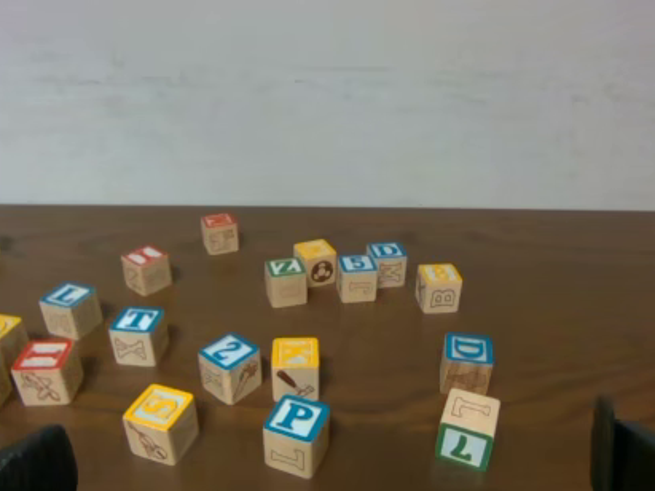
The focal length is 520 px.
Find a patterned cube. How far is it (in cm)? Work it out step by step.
Pixel: (228, 359)
Edges: (213, 341), (248, 393)
Size in the image = √((248 - 213)² + (393 - 341)²) = 63 px
True size ≈ 4.1 cm
Depth = focal length · true size / size in the image = 520 · 4.1 / 63 = 33.8 cm
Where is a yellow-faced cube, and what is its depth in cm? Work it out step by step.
Pixel: (437, 286)
Edges: (439, 263), (439, 311)
Size in the image = 311 - 263 = 48 px
True size ≈ 4.0 cm
Depth = focal length · true size / size in the image = 520 · 4.0 / 48 = 43.3 cm
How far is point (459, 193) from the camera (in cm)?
62.4
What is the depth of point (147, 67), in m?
0.544
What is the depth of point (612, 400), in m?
0.355
